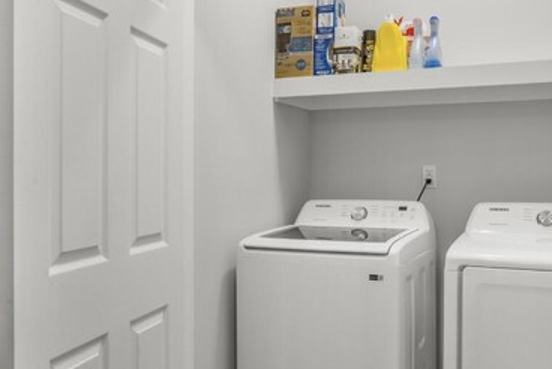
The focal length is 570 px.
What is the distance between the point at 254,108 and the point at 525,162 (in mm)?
1187

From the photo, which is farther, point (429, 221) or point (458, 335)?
point (429, 221)

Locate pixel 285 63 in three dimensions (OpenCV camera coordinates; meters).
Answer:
(0.05, -0.52, 2.49)

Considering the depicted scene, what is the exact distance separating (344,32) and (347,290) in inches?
44.4

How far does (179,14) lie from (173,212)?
553 millimetres

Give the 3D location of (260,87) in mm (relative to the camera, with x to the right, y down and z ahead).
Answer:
(-61, -399, 2377)

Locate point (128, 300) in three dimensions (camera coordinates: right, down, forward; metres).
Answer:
(-0.35, 0.28, 1.41)

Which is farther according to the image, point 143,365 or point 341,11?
point 341,11

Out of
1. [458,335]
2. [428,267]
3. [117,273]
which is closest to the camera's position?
[117,273]

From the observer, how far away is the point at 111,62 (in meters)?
1.33

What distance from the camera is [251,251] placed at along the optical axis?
2094mm

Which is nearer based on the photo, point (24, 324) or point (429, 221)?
point (24, 324)

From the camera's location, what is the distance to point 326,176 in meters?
2.82

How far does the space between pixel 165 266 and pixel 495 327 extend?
104cm

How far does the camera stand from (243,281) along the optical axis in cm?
211

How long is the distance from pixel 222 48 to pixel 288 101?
51 centimetres

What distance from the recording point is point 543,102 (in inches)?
92.7

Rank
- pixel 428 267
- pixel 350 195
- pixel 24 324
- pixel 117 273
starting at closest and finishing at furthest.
pixel 24 324, pixel 117 273, pixel 428 267, pixel 350 195

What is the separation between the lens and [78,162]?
1231mm

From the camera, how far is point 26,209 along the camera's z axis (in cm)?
110

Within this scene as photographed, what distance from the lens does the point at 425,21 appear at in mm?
2576

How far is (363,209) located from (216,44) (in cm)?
95

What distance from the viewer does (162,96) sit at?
5.05ft
